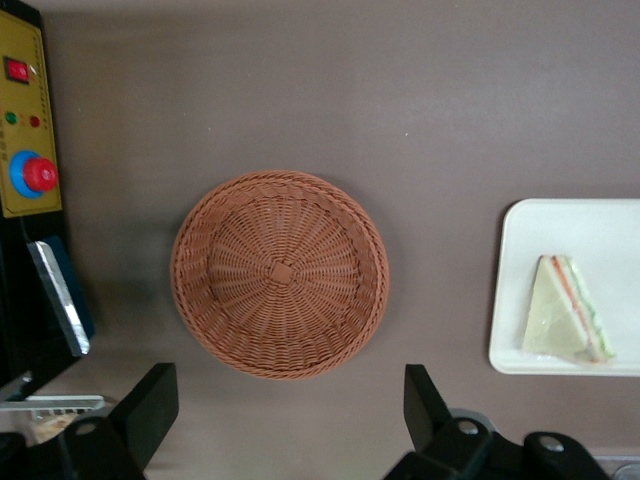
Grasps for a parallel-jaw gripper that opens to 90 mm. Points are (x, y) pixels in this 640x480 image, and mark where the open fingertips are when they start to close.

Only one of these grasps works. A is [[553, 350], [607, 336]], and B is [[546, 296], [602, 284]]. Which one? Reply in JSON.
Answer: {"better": "A", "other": "slips"}

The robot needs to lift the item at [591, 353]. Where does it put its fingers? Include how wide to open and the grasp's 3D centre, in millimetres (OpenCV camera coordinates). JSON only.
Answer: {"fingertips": [[548, 342], [609, 330]], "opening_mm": 87, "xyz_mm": [378, 135, 569]}

